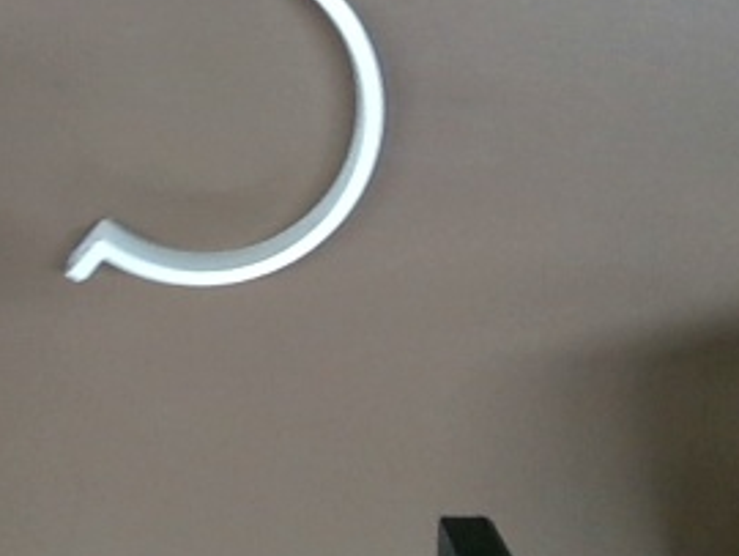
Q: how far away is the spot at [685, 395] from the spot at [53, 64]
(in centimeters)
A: About 35.4 cm
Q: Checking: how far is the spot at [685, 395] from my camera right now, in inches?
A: About 22.6 in
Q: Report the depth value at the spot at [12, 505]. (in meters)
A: About 0.533 m
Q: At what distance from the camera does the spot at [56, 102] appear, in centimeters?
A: About 47.0 cm
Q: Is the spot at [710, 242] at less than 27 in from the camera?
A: Yes
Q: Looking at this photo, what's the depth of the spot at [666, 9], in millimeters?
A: About 506 mm
